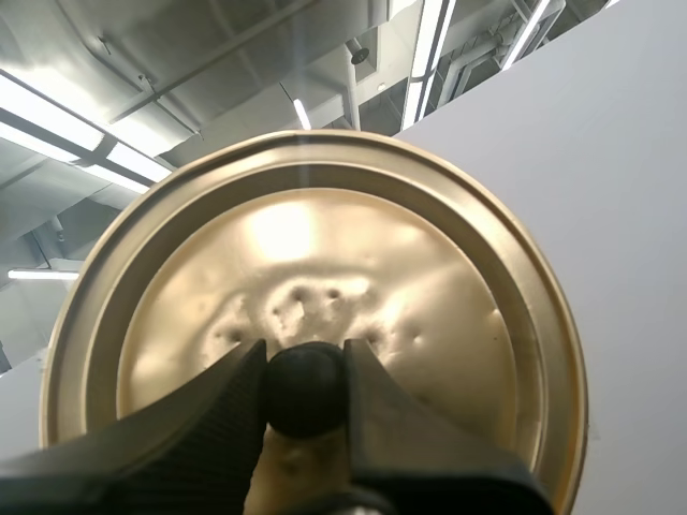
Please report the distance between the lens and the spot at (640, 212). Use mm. roughly 457 millimeters
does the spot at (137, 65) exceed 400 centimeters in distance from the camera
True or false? false
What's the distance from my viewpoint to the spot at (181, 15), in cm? roughly 174.3 centimeters
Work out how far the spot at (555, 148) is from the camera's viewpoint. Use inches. roughly 20.2 inches
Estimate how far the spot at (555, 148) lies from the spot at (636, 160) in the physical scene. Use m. roughly 0.088 meters
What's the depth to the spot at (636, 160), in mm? roughly 483 millimeters
